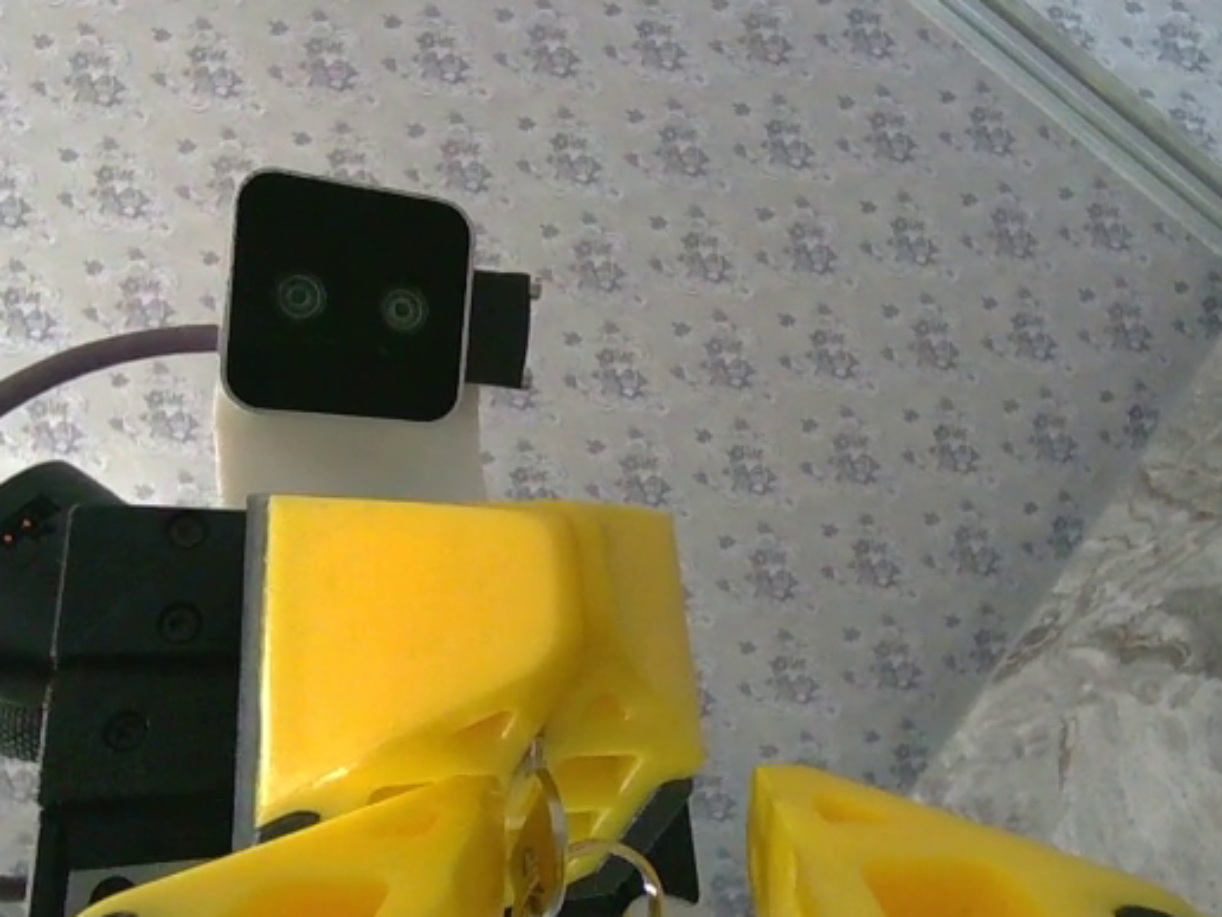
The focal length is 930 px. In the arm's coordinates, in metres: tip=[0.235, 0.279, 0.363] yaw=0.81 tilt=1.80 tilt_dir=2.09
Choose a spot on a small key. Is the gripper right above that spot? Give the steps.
Small key: pixel (543, 832)
Where the gripper would land: (627, 815)
Offset right in the image: about -0.012 m
Offset up in the image: about 0.012 m
Image right, in the arm's axes = (cos(yaw), sin(yaw)) = (cos(0.81), sin(0.81)) = (0.689, 0.724)
Image up, in the arm's axes = (-sin(yaw), cos(yaw)) = (-0.724, 0.689)
Move = offset right * image right + offset up * image up = -0.012 * (0.689, 0.724) + 0.012 * (-0.724, 0.689) = (-0.017, 0.000) m
Target = tip + move = (0.235, 0.279) + (-0.017, 0.000) = (0.218, 0.279) m
Distance to move = sqrt((-0.017)^2 + 0.000^2) = 0.017 m
Lined up (within 0.02 m)? 0.017 < 0.02, so yes
